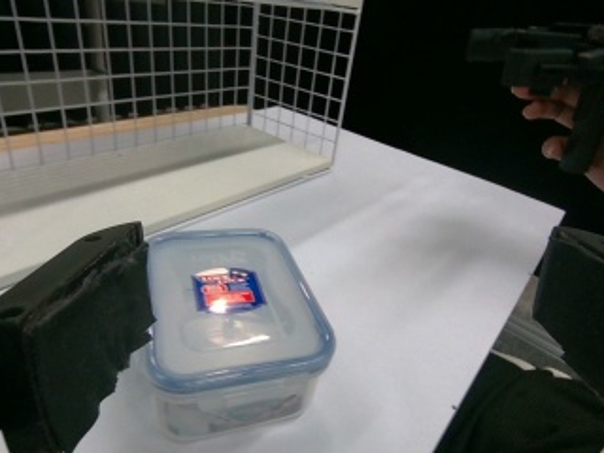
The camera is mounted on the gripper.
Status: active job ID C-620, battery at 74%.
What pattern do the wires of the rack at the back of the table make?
The wires form a grid of small rectangular openings.
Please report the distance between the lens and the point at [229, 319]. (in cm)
20.7
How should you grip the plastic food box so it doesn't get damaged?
Gently, by its opposite sides
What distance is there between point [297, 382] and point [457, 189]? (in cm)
42.4
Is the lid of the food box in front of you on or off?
The lid is on the box.
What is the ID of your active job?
The active job ID is C-620.
